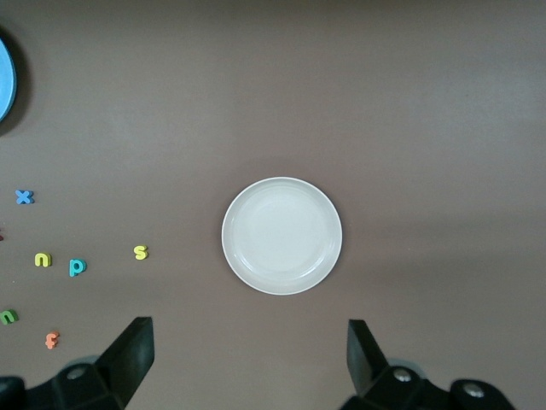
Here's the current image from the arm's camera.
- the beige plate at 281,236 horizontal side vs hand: Right.
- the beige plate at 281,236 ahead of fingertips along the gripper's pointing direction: 396 mm.
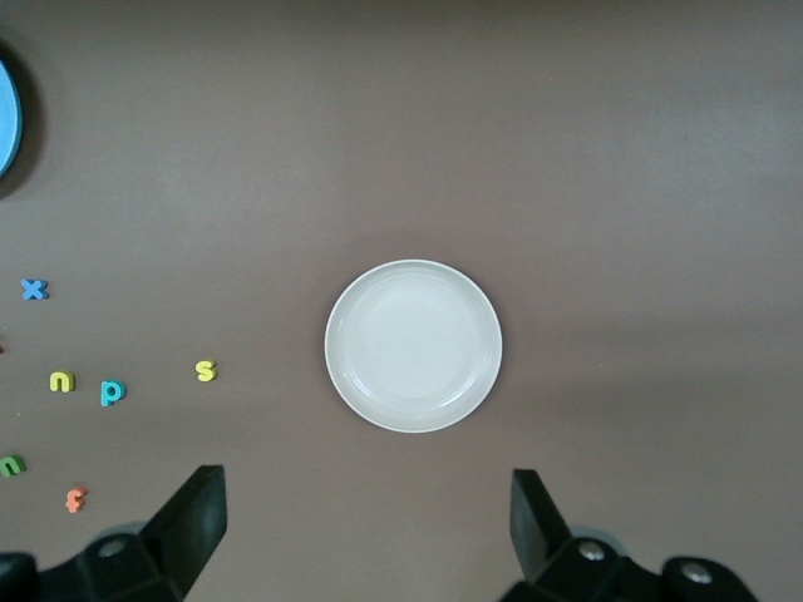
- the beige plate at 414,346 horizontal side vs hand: Right.
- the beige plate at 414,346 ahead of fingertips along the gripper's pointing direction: 395 mm.
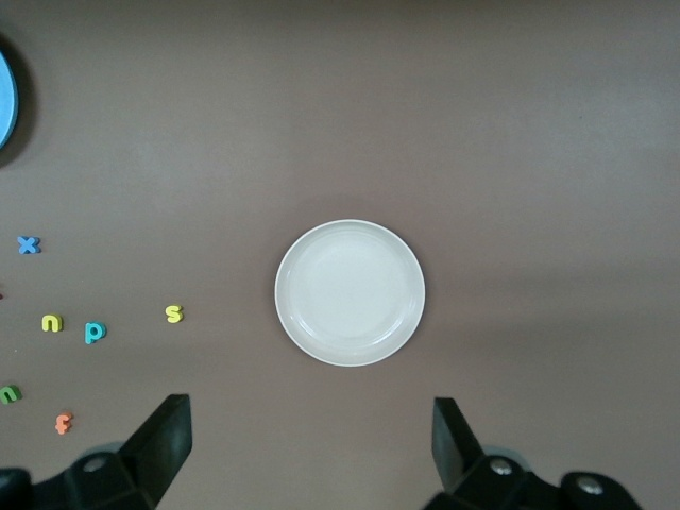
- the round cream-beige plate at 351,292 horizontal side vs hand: Right.
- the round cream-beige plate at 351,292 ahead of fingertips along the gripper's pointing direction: 395 mm.
